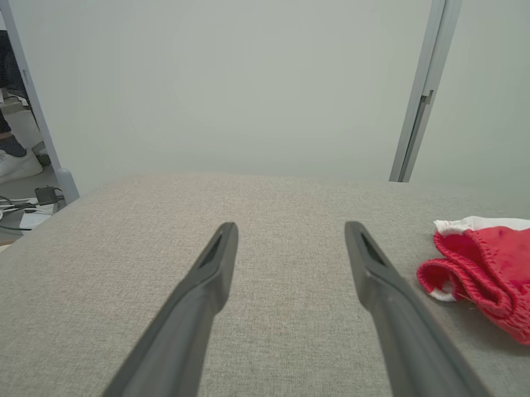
For this image, determine the depth of the white shoe located at (3, 167). Measure in cm. Answer: 125.5 cm
the depth at the point at (3, 192) (cm)? Answer: 121.9 cm
What distance separates the point at (141, 162) from the camera (cm)? Answer: 78.4 cm
